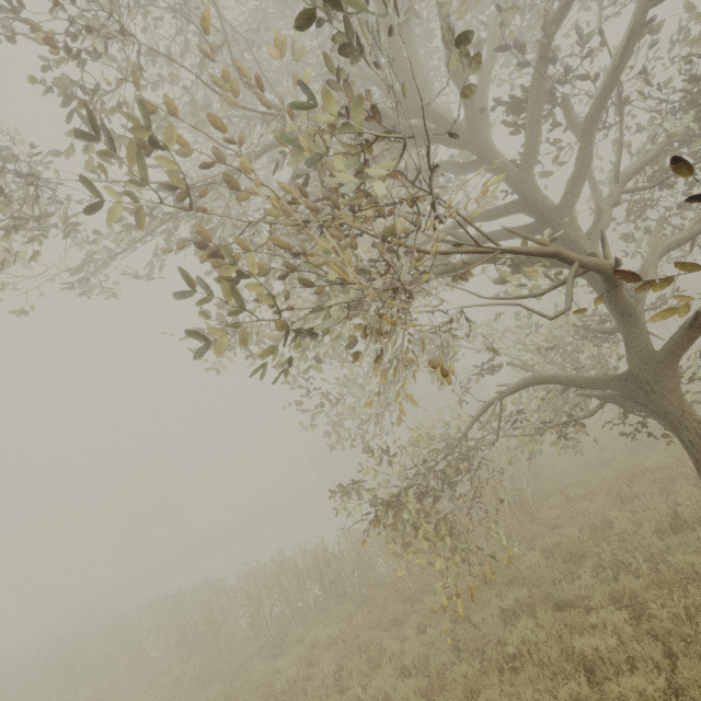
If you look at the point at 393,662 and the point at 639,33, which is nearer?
the point at 639,33

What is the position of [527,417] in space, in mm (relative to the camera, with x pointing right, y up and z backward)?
(3795, -1445, -7520)

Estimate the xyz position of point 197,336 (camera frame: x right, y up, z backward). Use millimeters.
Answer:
(-1195, 107, -2740)

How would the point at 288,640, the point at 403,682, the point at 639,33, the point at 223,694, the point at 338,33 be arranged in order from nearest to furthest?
the point at 338,33 < the point at 639,33 < the point at 403,682 < the point at 223,694 < the point at 288,640

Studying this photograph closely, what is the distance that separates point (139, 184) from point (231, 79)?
1.08m

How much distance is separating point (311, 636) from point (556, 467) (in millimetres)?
10431

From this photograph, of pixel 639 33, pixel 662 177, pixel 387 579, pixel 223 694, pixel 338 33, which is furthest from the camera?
pixel 387 579

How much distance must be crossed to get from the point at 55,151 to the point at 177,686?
48.4 feet

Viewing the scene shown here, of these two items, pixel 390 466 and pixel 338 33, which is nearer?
pixel 338 33

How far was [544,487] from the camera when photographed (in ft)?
38.8

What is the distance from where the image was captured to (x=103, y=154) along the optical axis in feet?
8.07

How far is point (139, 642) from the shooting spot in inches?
543

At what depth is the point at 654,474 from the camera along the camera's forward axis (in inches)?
388

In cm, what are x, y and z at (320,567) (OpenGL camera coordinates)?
(-95, -684, -1103)

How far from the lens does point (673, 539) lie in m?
6.45

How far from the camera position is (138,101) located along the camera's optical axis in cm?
249

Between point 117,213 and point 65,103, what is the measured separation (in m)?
2.24

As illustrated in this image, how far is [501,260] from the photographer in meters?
5.50

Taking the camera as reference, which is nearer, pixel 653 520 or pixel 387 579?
pixel 653 520

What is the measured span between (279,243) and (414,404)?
73.9 inches
